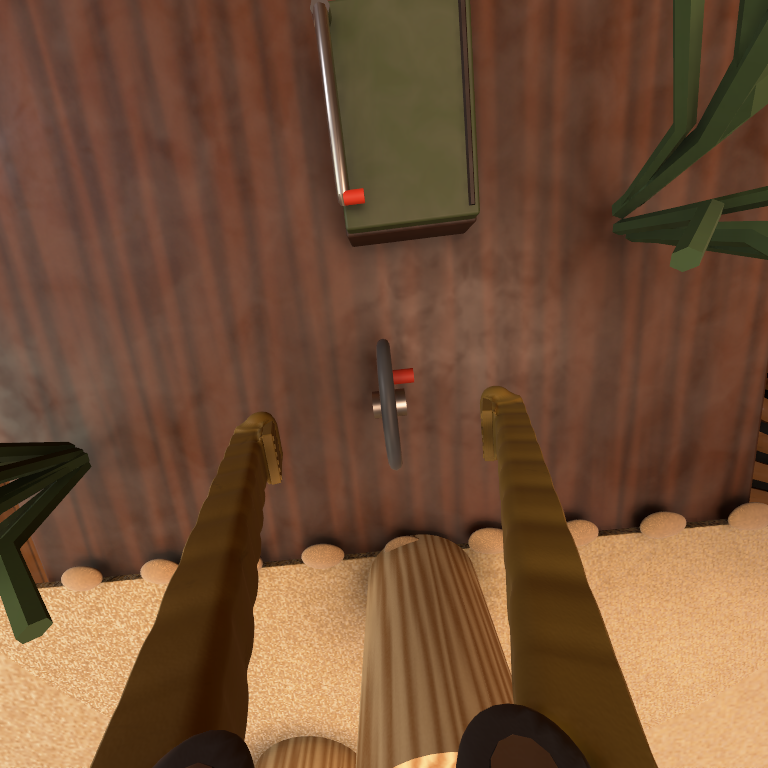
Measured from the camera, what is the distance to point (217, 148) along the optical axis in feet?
1.14

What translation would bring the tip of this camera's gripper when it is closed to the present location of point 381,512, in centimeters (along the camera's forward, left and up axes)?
(20.9, 0.0, -14.6)

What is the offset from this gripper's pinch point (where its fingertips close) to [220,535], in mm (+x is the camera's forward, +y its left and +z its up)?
(-128, 50, -19)

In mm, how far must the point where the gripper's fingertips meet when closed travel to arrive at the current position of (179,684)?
177

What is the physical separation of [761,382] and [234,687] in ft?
1.98

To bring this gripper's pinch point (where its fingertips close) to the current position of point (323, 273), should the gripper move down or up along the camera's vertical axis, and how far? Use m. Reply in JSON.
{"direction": "up", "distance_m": 0.159}

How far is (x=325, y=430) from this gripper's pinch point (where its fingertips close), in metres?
0.20

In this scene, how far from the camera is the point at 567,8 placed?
1.050 feet

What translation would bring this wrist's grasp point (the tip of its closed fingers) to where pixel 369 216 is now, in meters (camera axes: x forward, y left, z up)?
(0.066, 0.010, 0.185)

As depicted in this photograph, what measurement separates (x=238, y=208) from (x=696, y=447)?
636 millimetres

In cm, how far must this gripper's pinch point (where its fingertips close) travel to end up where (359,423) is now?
18.5

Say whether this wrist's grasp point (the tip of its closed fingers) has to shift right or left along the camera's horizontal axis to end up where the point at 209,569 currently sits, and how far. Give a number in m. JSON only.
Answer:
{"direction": "left", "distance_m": 0.046}

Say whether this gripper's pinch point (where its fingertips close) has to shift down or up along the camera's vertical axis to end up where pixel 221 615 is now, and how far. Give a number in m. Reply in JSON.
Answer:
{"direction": "down", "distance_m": 0.025}

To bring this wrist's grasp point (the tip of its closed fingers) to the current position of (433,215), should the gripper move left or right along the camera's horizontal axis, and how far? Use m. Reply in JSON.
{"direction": "right", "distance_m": 0.049}

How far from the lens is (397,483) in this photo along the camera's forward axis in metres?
0.43

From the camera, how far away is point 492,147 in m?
0.35

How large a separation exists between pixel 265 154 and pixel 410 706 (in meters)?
0.53

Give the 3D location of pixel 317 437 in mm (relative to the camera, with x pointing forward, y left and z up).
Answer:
(418, 86, -70)

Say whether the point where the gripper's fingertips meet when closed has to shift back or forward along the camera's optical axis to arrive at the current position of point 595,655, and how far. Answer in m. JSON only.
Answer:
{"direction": "back", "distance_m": 0.174}

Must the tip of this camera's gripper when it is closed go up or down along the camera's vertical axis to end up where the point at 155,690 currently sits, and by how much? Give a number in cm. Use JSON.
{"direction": "down", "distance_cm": 2.8}
